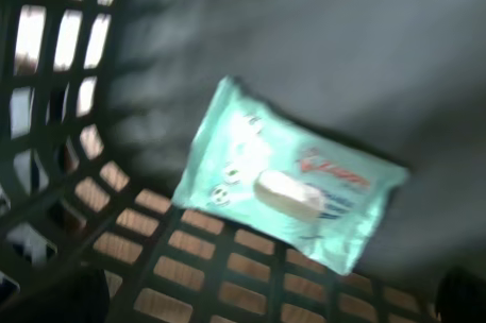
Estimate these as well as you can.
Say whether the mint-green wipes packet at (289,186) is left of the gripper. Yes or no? no
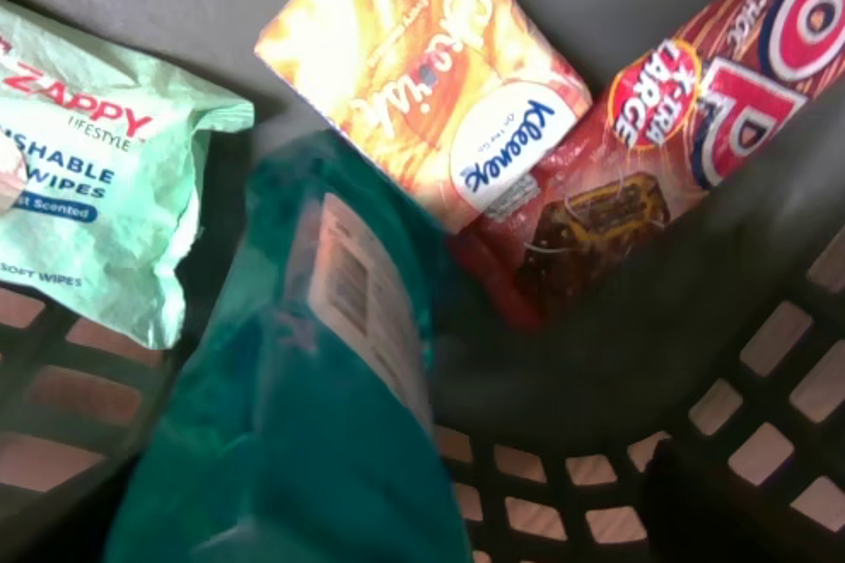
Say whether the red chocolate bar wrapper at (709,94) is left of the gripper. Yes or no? no
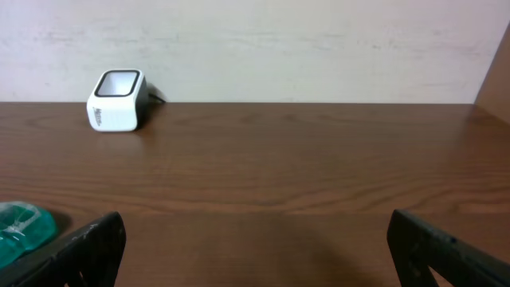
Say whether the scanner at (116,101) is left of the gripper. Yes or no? yes
